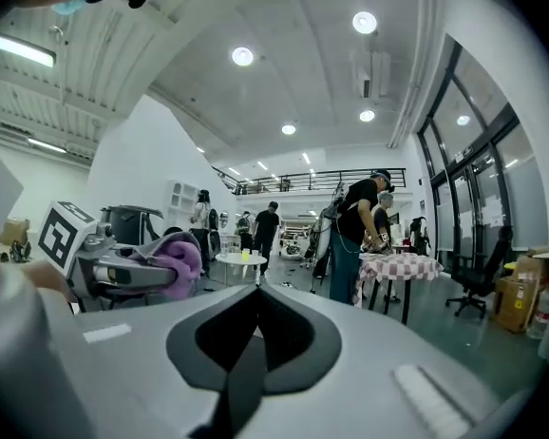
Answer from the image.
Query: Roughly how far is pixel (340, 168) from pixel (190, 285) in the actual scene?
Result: 6.71 m
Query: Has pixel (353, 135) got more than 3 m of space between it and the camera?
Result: yes
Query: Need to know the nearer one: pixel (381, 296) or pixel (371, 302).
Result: pixel (371, 302)
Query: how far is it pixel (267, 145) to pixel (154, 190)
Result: 6.00 m
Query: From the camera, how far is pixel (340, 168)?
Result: 5.75 m
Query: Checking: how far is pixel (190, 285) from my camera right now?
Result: 0.17 m
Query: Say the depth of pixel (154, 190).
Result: 2.38 m
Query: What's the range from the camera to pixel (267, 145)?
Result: 6.95 m
